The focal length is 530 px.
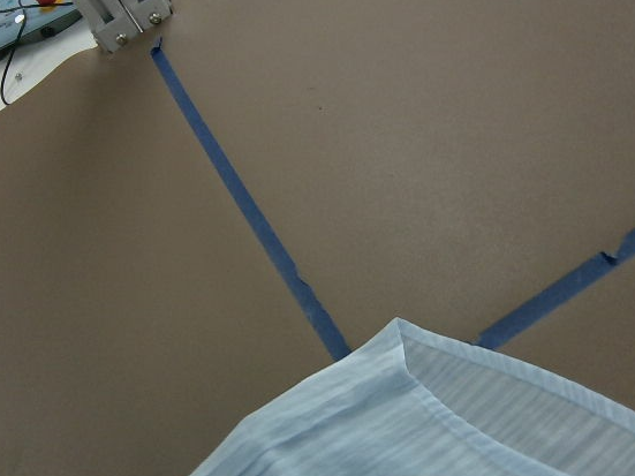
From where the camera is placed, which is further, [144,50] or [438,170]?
[144,50]

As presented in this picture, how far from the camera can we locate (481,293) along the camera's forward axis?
251 millimetres

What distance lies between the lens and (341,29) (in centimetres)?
38.5

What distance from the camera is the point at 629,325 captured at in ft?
0.735

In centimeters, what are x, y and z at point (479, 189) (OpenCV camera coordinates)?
(8.6, -2.6, 28.1)

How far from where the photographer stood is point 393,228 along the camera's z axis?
0.934 feet

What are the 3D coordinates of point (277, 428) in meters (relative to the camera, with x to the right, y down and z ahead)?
(-0.019, 0.087, 0.244)

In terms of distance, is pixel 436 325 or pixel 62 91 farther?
pixel 62 91

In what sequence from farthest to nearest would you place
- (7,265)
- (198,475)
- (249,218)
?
(7,265) > (249,218) > (198,475)

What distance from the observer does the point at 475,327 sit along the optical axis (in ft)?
0.799

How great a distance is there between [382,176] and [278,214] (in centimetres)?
6.4

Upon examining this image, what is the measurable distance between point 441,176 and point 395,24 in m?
0.138

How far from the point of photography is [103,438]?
10.72 inches

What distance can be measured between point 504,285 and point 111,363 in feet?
0.696

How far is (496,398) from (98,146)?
32.6 cm

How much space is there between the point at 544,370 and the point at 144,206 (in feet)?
0.842

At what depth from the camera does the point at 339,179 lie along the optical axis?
1.029 feet

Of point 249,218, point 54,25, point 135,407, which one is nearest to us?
point 135,407

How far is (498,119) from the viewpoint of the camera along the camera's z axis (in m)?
0.301

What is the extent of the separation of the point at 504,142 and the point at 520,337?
113mm

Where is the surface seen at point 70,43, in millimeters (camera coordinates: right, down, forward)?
(-324, -256, 704)

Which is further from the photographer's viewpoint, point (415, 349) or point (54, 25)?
point (54, 25)

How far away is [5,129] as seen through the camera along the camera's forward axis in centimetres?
45.1
